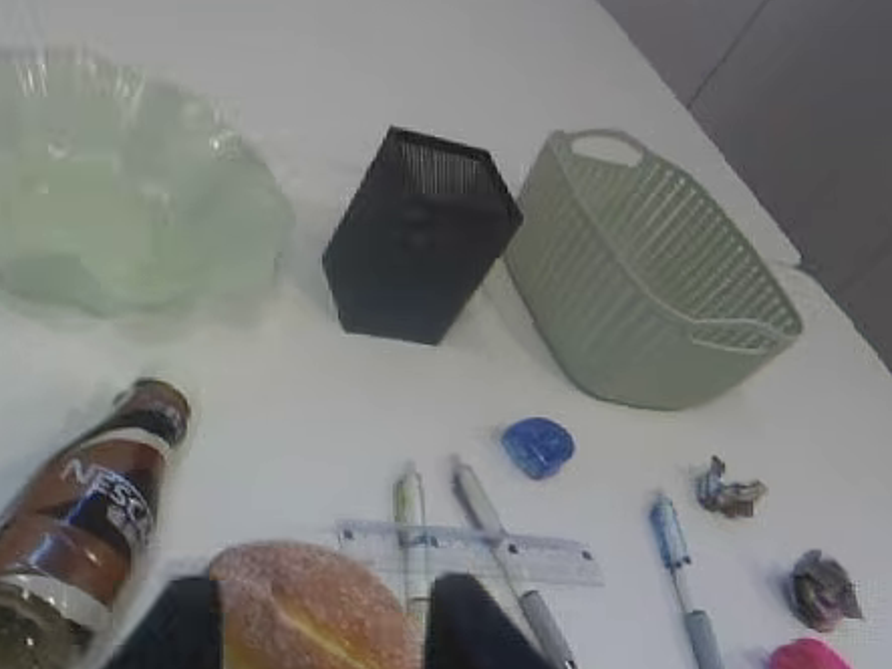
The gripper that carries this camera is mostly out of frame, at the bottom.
the brown white-capped coffee bottle left or right of hand = left
the brown white-capped coffee bottle observed depth (mm) = 356
camera depth of the bread (mm) = 389
